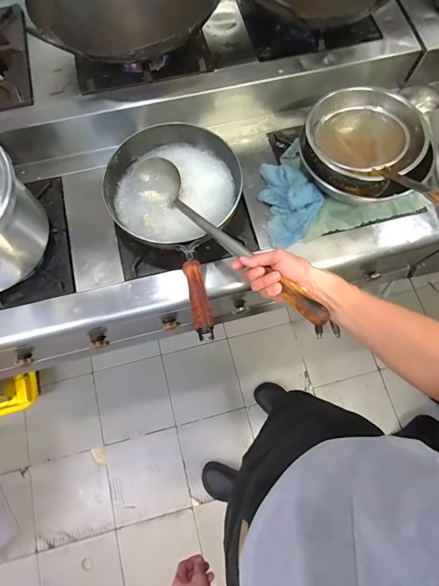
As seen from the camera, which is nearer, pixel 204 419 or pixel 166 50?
pixel 166 50

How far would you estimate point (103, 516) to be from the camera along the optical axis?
4.194 feet

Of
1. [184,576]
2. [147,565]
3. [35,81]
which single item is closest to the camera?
[184,576]

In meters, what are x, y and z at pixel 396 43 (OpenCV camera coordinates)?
(0.427, -0.603, 0.789)

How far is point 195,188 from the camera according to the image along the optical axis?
2.312ft

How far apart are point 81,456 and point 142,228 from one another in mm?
1103

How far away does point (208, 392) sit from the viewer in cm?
141.4

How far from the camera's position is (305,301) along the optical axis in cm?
46.7

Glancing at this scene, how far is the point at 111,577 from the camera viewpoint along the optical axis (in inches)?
48.50

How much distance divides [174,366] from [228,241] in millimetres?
970

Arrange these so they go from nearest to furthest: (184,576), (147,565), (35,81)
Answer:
1. (184,576)
2. (35,81)
3. (147,565)

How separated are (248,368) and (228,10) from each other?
3.951 feet

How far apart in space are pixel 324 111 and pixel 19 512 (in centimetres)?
170.7

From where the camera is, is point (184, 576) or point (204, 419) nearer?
point (184, 576)

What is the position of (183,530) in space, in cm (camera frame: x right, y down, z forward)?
(-13.9, 91.2, 125.6)

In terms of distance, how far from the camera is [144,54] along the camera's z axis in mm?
633

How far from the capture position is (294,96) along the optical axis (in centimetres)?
91.9

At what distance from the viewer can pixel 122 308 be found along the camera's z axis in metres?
0.725

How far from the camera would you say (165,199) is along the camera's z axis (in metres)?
0.700

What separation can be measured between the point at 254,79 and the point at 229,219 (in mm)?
360

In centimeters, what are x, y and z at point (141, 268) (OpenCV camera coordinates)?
(-17.0, -5.4, 71.3)

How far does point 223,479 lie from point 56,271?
994 mm

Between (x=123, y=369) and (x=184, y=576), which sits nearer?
(x=184, y=576)
